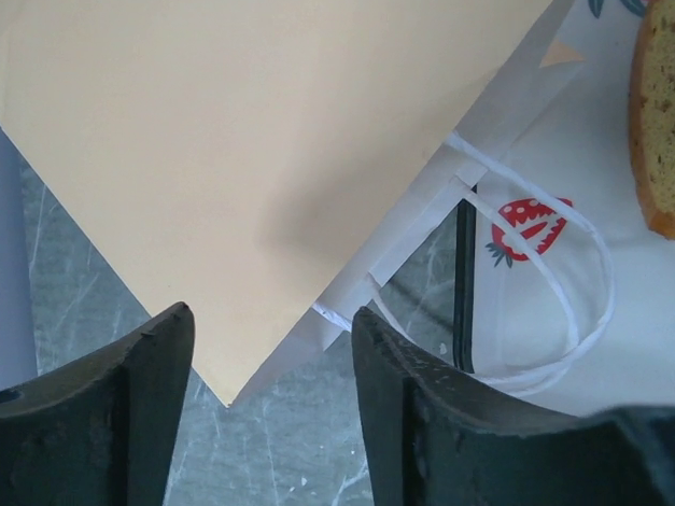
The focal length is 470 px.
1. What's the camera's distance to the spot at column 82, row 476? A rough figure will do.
3 in
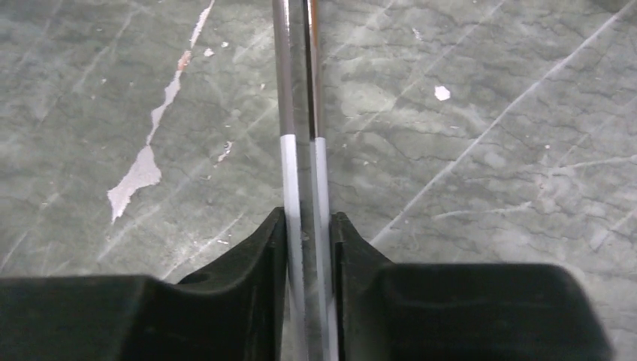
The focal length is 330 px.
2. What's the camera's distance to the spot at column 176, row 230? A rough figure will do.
6 in
